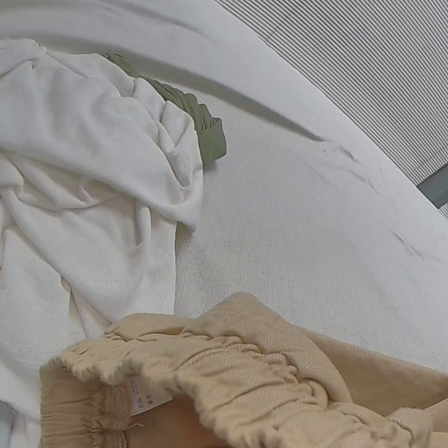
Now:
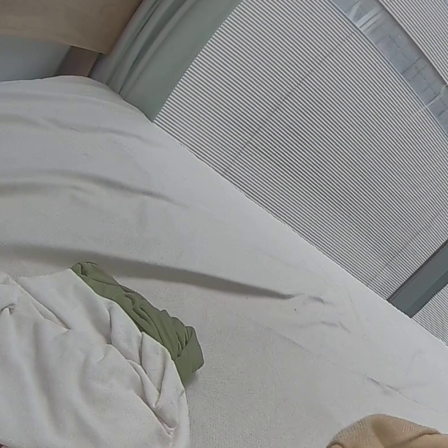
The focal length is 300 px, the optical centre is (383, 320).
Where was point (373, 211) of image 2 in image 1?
[412, 88]
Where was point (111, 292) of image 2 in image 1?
[137, 76]
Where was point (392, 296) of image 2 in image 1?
[418, 185]
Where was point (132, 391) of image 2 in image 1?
[146, 134]
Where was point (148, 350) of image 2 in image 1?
[170, 112]
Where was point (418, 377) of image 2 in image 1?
[440, 255]
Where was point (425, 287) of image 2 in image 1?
out of view
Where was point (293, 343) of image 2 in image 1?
[320, 176]
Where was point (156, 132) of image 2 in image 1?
out of view
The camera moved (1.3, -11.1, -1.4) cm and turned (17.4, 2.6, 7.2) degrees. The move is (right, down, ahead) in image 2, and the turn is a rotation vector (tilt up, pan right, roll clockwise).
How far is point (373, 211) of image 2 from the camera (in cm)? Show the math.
In image 1: (412, 88)
Lens distortion: too large to triangulate
Depth ≈ 129.3 cm
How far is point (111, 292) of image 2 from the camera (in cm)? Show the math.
In image 1: (137, 76)
Lens distortion: too large to triangulate
Depth ≈ 24.4 cm
